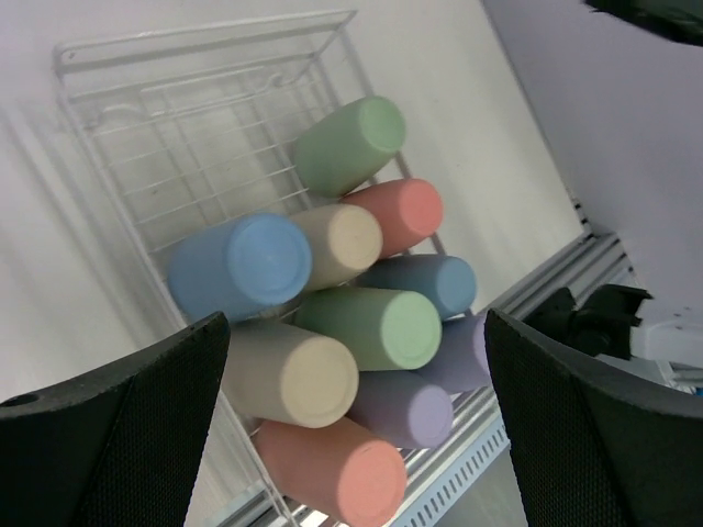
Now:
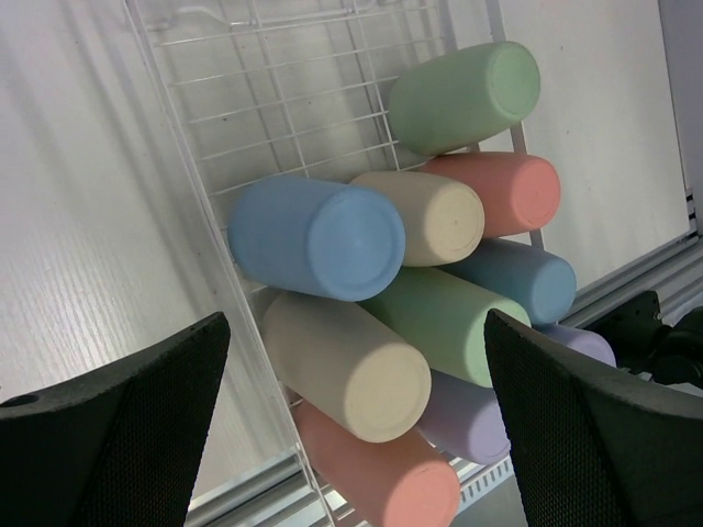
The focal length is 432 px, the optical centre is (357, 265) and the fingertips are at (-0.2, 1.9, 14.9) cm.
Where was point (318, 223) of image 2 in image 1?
[233, 246]
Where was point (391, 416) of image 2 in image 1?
[327, 401]
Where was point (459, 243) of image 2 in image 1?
[363, 253]
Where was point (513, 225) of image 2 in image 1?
[407, 234]
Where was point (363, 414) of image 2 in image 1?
[300, 403]
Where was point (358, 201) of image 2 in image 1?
[263, 223]
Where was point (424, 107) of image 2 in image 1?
[320, 155]
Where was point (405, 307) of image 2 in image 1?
[331, 319]
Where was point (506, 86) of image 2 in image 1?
[377, 127]
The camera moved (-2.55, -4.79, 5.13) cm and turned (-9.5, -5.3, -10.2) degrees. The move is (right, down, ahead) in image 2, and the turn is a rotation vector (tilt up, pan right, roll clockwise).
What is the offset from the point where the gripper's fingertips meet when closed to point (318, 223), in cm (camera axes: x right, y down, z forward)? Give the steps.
In image 1: (233, 246)
Lens distortion: small
Without the rotation = (233, 246) rotated by (9.5, 5.3, 10.2) degrees = (284, 156)
Disparity in y = 156 - 223 = -67 px
Pixels from centre = 156 - 265 = -109 px
Depth = (focal length * move down - pixels from centre * move ahead) / disparity = (432 * (-4.79) - (-109) * 5.13) / (-67) = (-2069.28 - (-559.17)) / (-67) = -1510.11 / (-67) = 22.5 cm
Right of the camera = (x - centre x) * depth / focal length = (318 - 357) * 22.5 / 432 = -2.0 cm
Down from the camera = (y - centre y) * depth / focal length = (223 - 265) * 22.5 / 432 = -2.2 cm
From the fingertips = (right, down, depth) - fingertips = (-2.0, -2.2, 22.5) - (-0.2, 1.9, 14.9) = (-1.8, -4.1, 7.6) cm
Between the fingers? no
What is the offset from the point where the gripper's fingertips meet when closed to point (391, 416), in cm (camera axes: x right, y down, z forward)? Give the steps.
In image 1: (327, 401)
Lens distortion: small
Without the rotation = (327, 401) rotated by (9.5, 5.3, 10.2) degrees = (351, 322)
Disparity in y = 322 - 416 = -94 px
Pixels from centre = 322 - 265 = 57 px
Depth = (focal length * move down - pixels from centre * move ahead) / disparity = (432 * (-4.79) - 57 * 5.13) / (-94) = (-2069.28 - 292.41) / (-94) = -2361.69 / (-94) = 25.1 cm
Right of the camera = (x - centre x) * depth / focal length = (391 - 357) * 25.1 / 432 = 2.0 cm
Down from the camera = (y - centre y) * depth / focal length = (416 - 265) * 25.1 / 432 = 8.8 cm
From the fingertips = (right, down, depth) - fingertips = (2.0, 8.8, 25.1) - (-0.2, 1.9, 14.9) = (2.2, 6.9, 10.2) cm
Between the fingers? no
